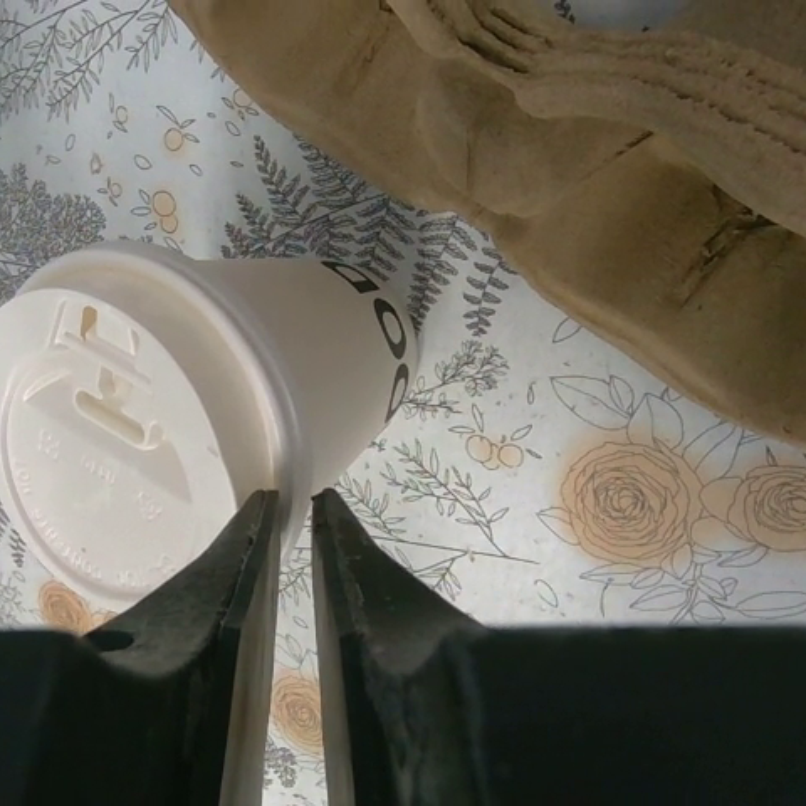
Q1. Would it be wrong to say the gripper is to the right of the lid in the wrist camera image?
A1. no

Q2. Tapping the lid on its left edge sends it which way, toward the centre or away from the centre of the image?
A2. toward the centre

